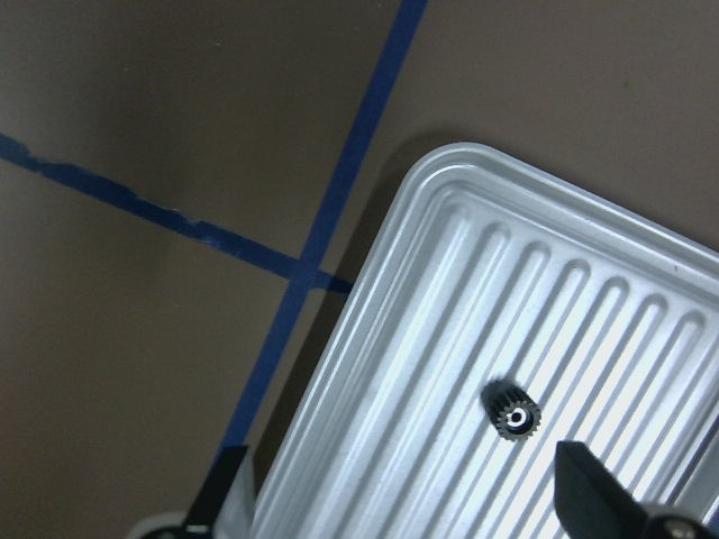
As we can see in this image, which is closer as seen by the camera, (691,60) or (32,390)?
(691,60)

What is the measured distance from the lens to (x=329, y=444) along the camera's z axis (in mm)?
247

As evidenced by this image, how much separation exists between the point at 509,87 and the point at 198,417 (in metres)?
0.205

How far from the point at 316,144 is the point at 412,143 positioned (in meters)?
0.042

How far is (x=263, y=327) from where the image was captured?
23.9 cm

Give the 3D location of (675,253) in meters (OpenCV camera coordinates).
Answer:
(0.140, -0.007, 0.232)

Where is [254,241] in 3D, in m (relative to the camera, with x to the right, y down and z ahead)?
(-0.048, -0.012, 0.232)

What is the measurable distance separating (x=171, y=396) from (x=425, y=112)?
173 mm

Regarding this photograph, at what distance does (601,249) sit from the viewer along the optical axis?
23.3 cm

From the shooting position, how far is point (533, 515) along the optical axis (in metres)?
0.255

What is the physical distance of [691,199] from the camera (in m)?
0.231

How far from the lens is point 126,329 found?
0.239 meters

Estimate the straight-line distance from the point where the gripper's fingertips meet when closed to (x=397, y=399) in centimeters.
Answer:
8.4

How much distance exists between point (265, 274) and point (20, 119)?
0.123m

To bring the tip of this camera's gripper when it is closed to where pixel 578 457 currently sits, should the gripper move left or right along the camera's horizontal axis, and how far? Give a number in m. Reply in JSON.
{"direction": "right", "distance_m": 0.044}

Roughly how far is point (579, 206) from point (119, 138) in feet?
0.656

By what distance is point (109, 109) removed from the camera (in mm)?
222

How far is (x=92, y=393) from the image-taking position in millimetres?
244

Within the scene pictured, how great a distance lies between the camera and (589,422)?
0.247 metres

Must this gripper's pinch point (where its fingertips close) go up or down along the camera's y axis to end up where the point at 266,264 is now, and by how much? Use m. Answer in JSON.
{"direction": "up", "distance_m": 0.060}

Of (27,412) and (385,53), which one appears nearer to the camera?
(385,53)

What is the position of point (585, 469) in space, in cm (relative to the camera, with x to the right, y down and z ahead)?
(5.5, 4.9, 12.8)

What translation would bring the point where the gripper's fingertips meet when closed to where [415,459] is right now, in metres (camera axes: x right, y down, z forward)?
(0.014, 0.033, 0.089)

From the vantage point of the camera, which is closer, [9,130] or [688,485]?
[9,130]

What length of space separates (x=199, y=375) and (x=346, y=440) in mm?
75
